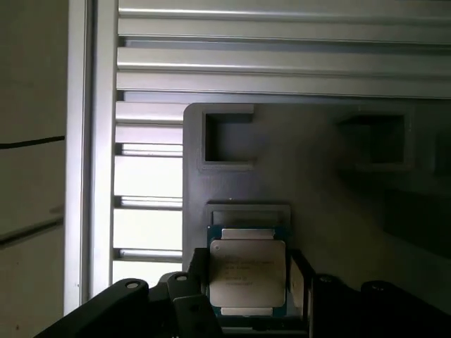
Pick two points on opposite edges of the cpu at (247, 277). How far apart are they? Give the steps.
Real span ≈ 4.8 cm
Opposite edges: (247, 314), (249, 228)
Span in pixels = √((249 - 247)² + (314 - 228)²) = 86 px
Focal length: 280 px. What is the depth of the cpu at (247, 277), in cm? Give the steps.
Distance = focal length × real span / span in pixels = 280 × 4.8 / 86 = 15.6 cm
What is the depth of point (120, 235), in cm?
21.0
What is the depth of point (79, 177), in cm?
20.8
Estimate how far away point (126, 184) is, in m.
0.209
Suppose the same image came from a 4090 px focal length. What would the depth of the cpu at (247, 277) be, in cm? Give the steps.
Distance = focal length × real span / span in pixels = 4090 × 4.8 / 86 = 228.3 cm
